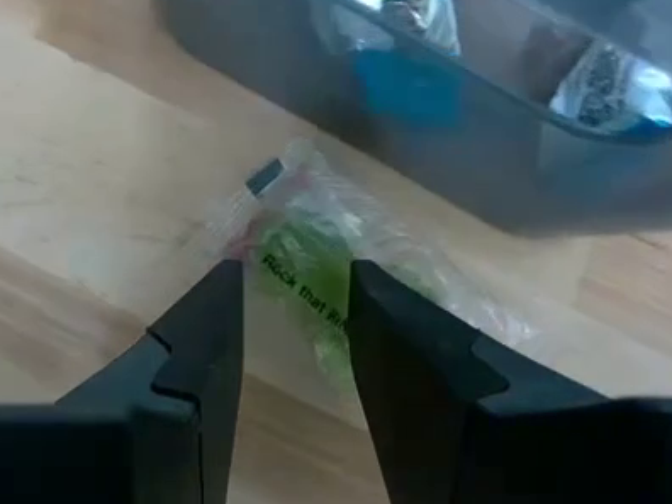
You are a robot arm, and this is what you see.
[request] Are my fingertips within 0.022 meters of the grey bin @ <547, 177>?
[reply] No
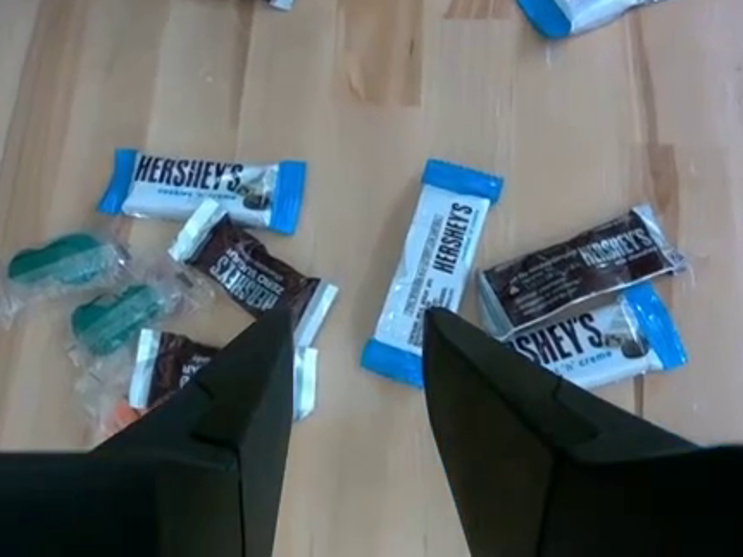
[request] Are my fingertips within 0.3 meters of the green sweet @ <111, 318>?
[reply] Yes
